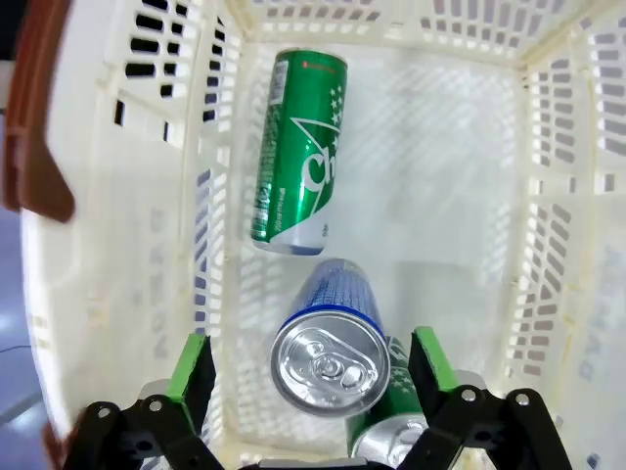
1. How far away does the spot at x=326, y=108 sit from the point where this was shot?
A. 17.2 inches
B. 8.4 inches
B.
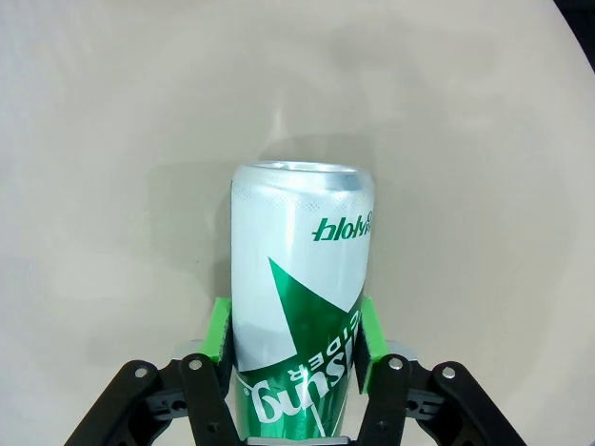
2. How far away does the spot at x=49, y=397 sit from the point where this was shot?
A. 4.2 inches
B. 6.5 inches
B.
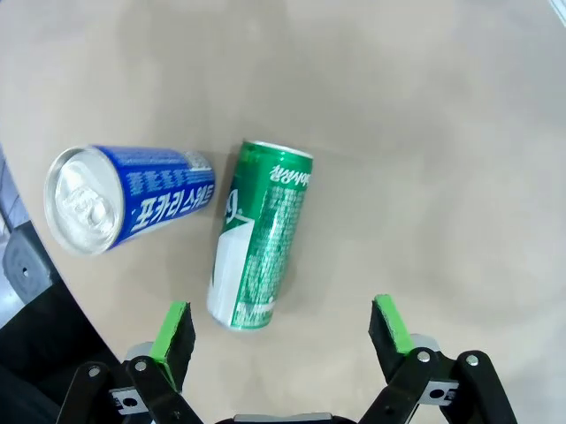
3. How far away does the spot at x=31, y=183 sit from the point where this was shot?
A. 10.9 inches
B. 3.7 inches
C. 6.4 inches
A.
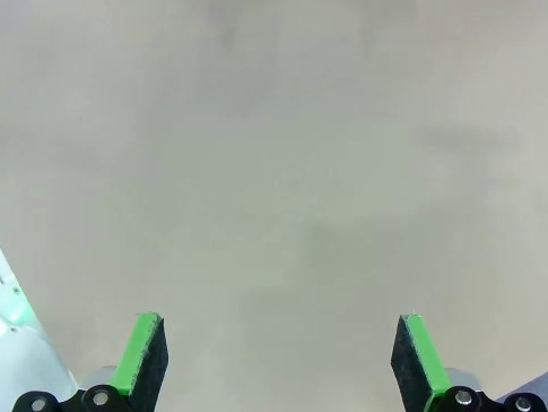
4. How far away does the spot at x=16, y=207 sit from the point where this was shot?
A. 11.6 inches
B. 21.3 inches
A.
